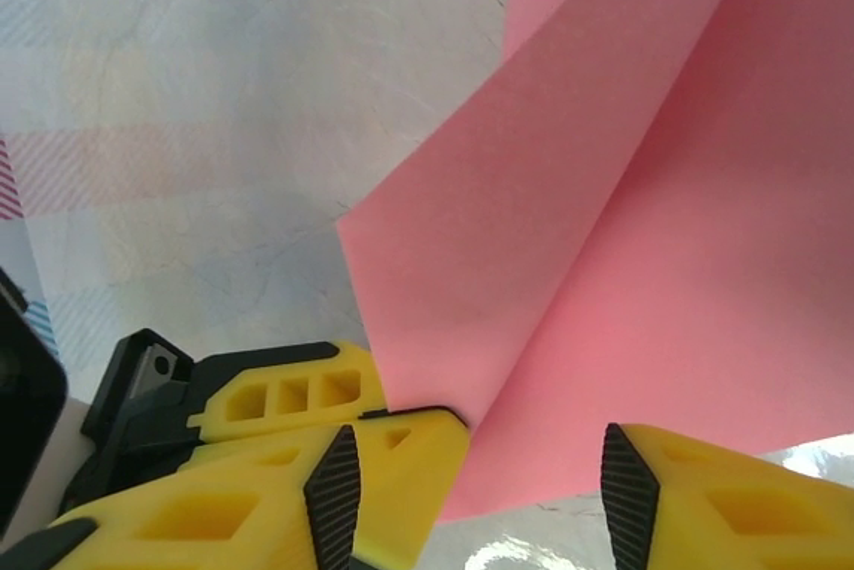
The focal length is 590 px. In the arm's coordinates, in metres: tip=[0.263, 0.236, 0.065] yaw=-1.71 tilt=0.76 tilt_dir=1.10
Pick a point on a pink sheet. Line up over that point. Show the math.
Pink sheet: pixel (734, 306)
Going straight down, the gripper lands at: (644, 343)
Error right in the picture ≈ 0.019 m
Error up in the picture ≈ 0.014 m
Picture right, in the arm's axes = (cos(yaw), sin(yaw)) = (cos(-1.71), sin(-1.71)) = (-0.139, -0.990)
Picture up, in the arm's axes = (-sin(yaw), cos(yaw)) = (0.990, -0.139)
Move = error right * picture right + error up * picture up = 0.019 * (-0.139, -0.990) + 0.014 * (0.990, -0.139) = (0.011, -0.021) m
Goal = tip + move = (0.263, 0.236) + (0.011, -0.021) = (0.274, 0.215) m
Length of the move = sqrt(0.011^2 + (-0.021)^2) = 0.024 m
Lined up to begin with (within 0.02 m)? 0.024 >= 0.02, so no
